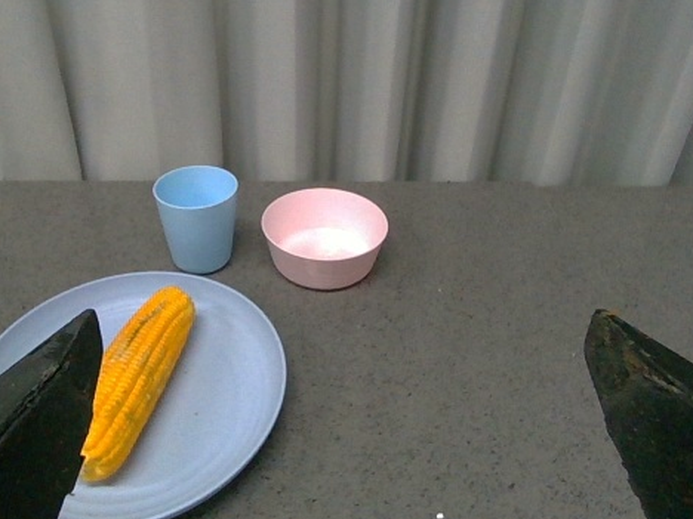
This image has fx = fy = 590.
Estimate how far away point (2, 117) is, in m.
0.670
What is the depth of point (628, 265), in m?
0.577
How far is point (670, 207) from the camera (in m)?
0.672
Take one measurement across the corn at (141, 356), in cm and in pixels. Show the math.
True span ~ 15.9 cm
Edge pixels: (81, 478), (177, 286)
Span in pixels = sqrt((177 - 81)**2 + (478 - 286)**2) = 215 px
